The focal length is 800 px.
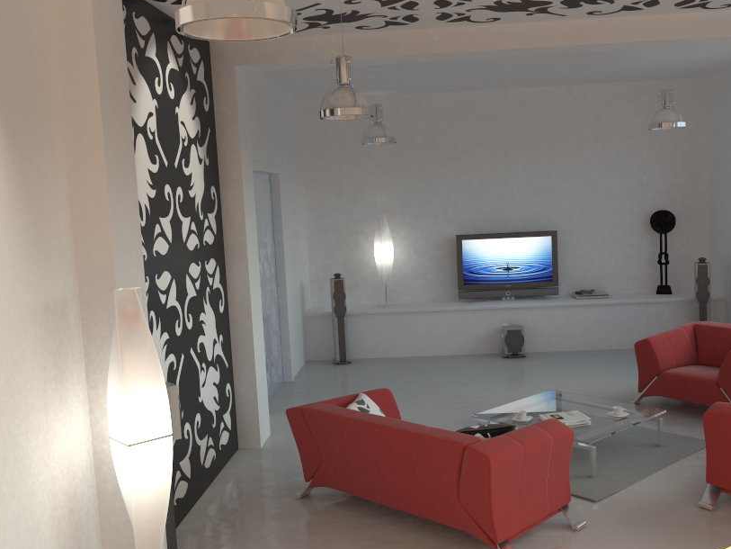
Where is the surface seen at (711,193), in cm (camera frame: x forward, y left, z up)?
(1050, -463, 109)

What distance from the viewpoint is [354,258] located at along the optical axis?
11153 mm

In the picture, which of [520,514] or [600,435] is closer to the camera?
[520,514]

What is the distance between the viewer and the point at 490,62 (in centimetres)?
844

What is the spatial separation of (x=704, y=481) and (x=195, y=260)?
13.4 ft

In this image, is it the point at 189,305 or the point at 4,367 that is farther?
the point at 189,305

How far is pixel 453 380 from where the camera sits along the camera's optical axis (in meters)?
9.15

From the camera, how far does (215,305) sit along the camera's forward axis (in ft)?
21.5

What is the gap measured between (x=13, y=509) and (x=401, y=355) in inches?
293

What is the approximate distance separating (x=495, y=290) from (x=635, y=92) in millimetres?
3238

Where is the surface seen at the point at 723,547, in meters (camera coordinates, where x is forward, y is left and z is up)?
(4.62, -2.11, -1.61)

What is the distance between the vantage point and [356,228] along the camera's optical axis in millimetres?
11106

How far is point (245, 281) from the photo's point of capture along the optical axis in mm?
6920

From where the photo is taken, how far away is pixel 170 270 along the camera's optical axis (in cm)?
553

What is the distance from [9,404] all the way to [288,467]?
3.34 metres

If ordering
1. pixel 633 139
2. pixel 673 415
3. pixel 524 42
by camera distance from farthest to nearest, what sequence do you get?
pixel 633 139
pixel 673 415
pixel 524 42

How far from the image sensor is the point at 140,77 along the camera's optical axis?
5.14 meters

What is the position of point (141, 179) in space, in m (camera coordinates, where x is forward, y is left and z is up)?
(5.08, 1.41, 0.60)

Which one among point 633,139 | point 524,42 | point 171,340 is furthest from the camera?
point 633,139

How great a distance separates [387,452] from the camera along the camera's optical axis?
4989 millimetres

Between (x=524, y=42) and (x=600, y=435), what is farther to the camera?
(x=524, y=42)

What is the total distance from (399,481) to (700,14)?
443 centimetres

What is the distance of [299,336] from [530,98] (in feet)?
14.5
